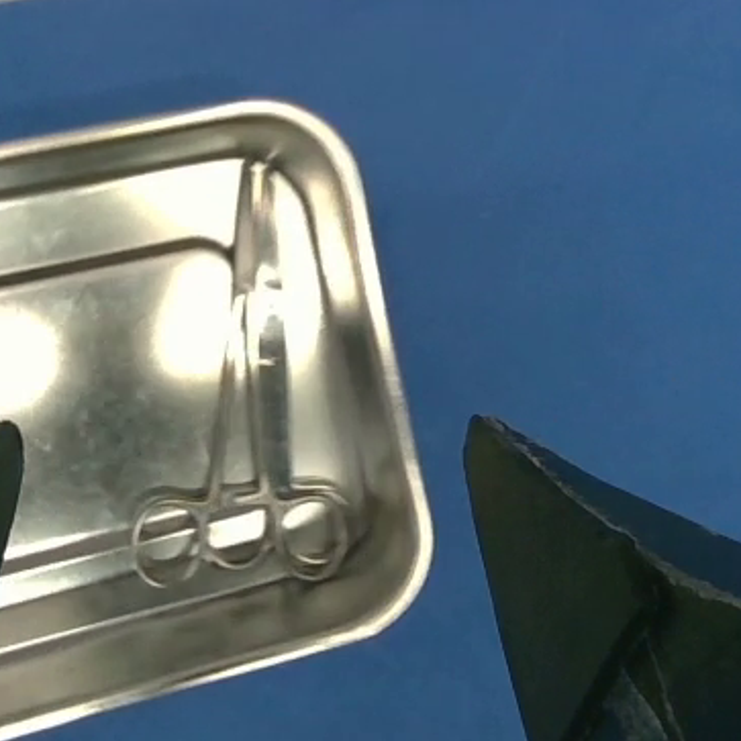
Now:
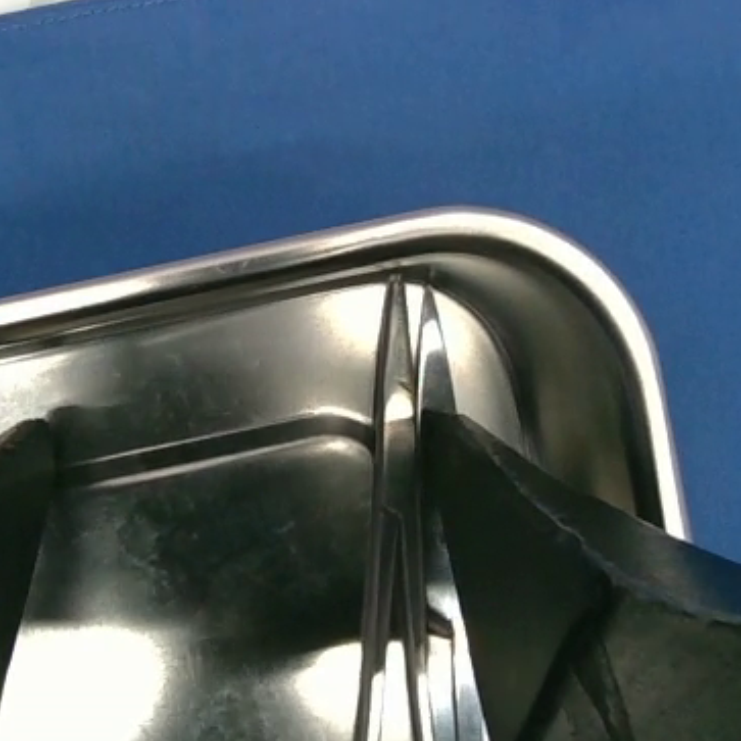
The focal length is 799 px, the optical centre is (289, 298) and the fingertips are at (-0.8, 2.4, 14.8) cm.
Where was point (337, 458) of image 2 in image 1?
[206, 262]
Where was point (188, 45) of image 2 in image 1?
[114, 21]
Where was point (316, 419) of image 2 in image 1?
[191, 239]
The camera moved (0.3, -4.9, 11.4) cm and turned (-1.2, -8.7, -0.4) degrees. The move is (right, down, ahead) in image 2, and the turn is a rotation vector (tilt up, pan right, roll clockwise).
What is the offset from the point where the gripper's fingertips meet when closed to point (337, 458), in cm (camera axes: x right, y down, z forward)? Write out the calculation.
Match in image 1: (206, 262)
Lens distortion: small
Without the rotation = (206, 262) rotated by (1.2, 8.7, 0.4) degrees = (328, 245)
Shift in y = 245 - 458 = -213 px
Pixels from centre = 245 - 298 = -53 px
Depth = (focal length * move down - pixels from centre * move ahead) / shift = (799 * (-4.9) - (-53) * 11.4) / (-213) = (-3915.1 - (-604.2)) / (-213) = -3310.9 / (-213) = 15.5 cm
Right of the camera = (x - centre x) * depth / focal length = (337 - 289) * 15.5 / 799 = 0.9 cm
Down from the camera = (y - centre y) * depth / focal length = (458 - 298) * 15.5 / 799 = 3.1 cm
From the fingertips = (right, down, depth) - fingertips = (0.9, 3.1, 15.5) - (-0.8, 2.4, 14.8) = (1.7, 0.7, 0.7) cm
Between the fingers? maybe
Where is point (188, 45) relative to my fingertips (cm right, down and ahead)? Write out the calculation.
Match in image 1: (114, 21)
Lens distortion: small
Without the rotation = (114, 21) rotated by (1.2, 8.7, 0.4) degrees = (239, 7)
Shift in x = 239 - 188 = 51 px
Pixels from centre = 239 - 289 = -50 px
Depth = (focal length * move right - pixels from centre * move ahead) / shift = (799 * 0.3 - (-50) * 11.4) / 51 = (239.7 - (-570)) / 51 = 809.7 / 51 = 15.9 cm
Right of the camera = (x - centre x) * depth / focal length = (188 - 289) * 15.9 / 799 = -2.0 cm
Down from the camera = (y - centre y) * depth / focal length = (45 - 298) * 15.9 / 799 = -5.0 cm
From the fingertips = (right, down, depth) - fingertips = (-2.0, -5.0, 15.9) - (-0.8, 2.4, 14.8) = (-1.2, -7.4, 1.1) cm
Between the fingers? no
